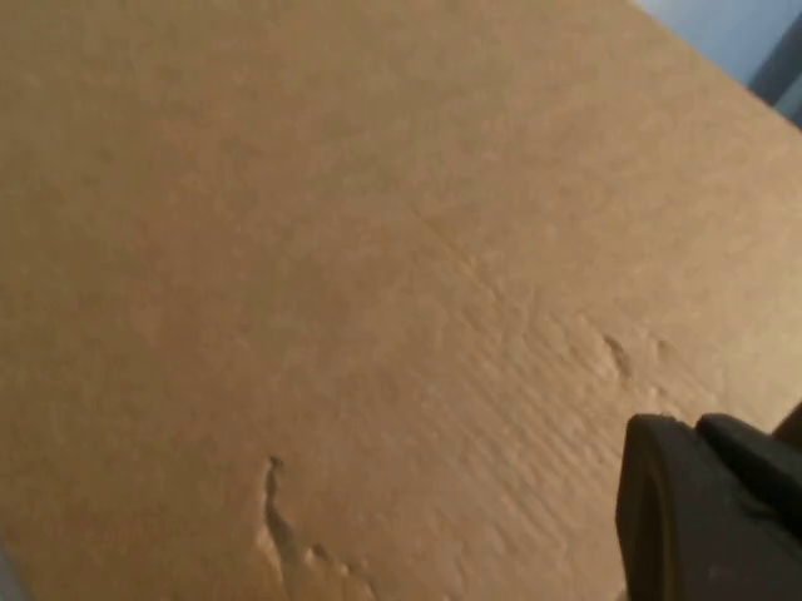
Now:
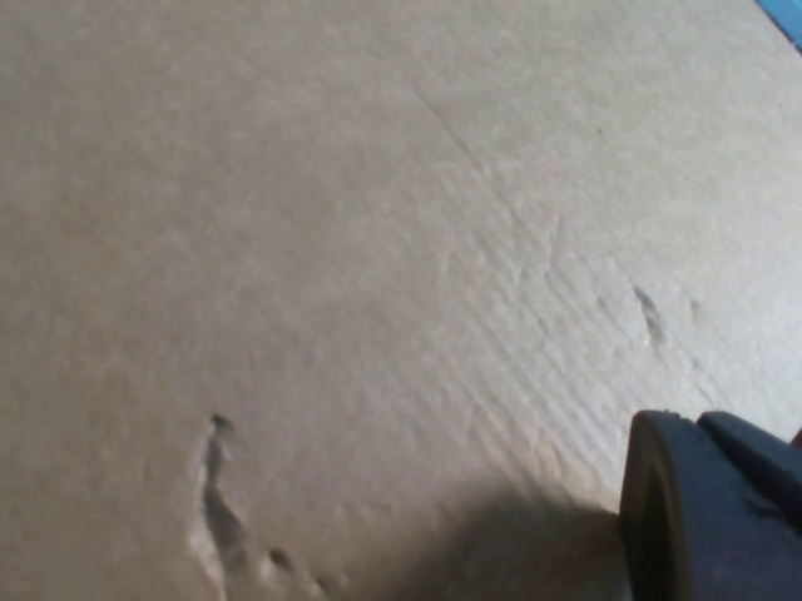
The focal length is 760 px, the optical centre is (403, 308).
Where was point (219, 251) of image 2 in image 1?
[270, 347]
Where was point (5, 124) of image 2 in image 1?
[128, 283]
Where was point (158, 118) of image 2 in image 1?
[225, 263]
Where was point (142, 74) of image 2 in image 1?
[213, 236]
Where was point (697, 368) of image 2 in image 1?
[662, 395]
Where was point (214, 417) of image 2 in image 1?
[271, 458]
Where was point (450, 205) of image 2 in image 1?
[442, 293]
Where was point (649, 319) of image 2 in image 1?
[618, 360]
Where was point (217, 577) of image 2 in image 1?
[276, 564]
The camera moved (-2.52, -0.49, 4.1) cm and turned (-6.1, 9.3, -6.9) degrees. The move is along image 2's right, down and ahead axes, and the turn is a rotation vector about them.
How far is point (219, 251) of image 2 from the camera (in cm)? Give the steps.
Match in image 1: (270, 347)
Lens distortion: small
With the camera's turn undone = (270, 347) rotated by (6.1, -9.3, 6.9) degrees = (139, 241)
Shift in x = 139 - 219 = -80 px
Pixels from centre = 139 - 403 = -264 px
Depth = (focal length * move right - pixels from centre * move ahead) / shift = (760 * (-2.52) - (-264) * 4.1) / (-80) = (-1915.2 - (-1082.4)) / (-80) = -832.8 / (-80) = 10.4 cm
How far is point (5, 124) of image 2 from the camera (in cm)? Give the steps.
Match in image 1: (128, 283)
Lens distortion: small
With the camera's turn undone = (128, 283) rotated by (6.1, -9.3, 6.9) degrees = (-15, 152)
Shift in y = 152 - 124 = 28 px
Pixels from centre = 152 - 308 = -156 px
Depth = (focal length * move down - pixels from centre * move ahead) / shift = (760 * (-0.49) - (-156) * 4.1) / 28 = (-372.4 - (-639.6)) / 28 = 267.2 / 28 = 9.5 cm
